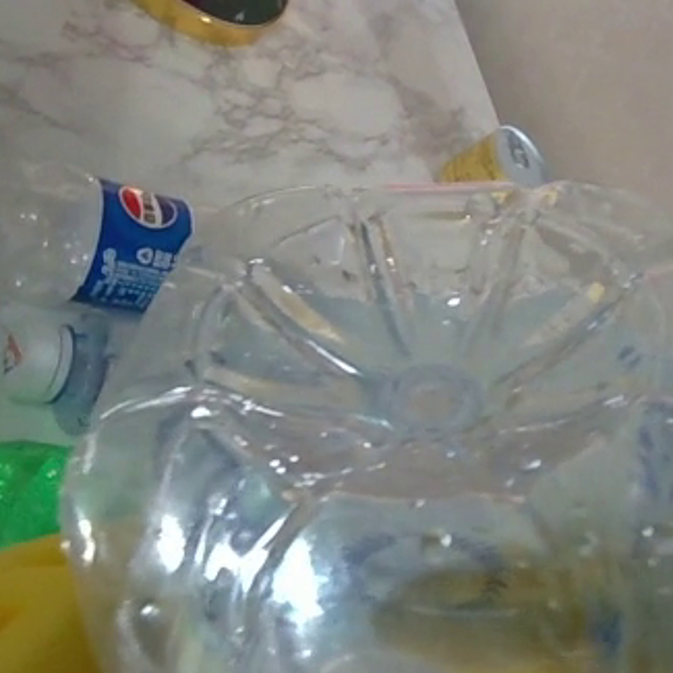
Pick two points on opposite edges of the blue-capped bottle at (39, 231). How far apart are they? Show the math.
Actual span ≈ 5.9 cm
Endpoints: (34, 303), (44, 164)
Span in the image = √((44 − 34)² + (303 − 164)²) = 139 px
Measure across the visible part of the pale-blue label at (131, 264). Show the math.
Actual span ≈ 5.4 cm
Endpoints: (120, 309), (149, 193)
Span in the image = √((149 − 120)² + (309 − 193)²) = 120 px
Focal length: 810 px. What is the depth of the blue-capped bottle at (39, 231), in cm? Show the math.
Distance = focal length × actual span ÷ span in the image = 810 × 5.9 ÷ 139 = 34.4 cm
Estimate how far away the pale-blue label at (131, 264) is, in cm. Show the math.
Distance = focal length × actual span ÷ span in the image = 810 × 5.4 ÷ 120 = 36.5 cm
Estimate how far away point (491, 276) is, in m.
0.10
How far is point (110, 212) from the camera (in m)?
0.35
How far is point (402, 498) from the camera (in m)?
0.07
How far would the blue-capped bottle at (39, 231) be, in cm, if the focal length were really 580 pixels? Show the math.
Distance = focal length × actual span ÷ span in the image = 580 × 5.9 ÷ 139 = 24.6 cm
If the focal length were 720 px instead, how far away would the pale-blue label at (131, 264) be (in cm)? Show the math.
Distance = focal length × actual span ÷ span in the image = 720 × 5.4 ÷ 120 = 32.4 cm
